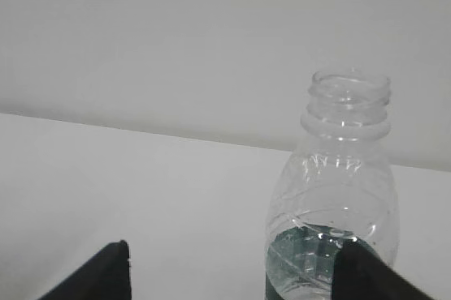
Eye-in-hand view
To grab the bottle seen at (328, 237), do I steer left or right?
I'd say right.
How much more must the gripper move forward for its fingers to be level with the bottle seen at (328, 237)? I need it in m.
About 0.039 m along the axis.
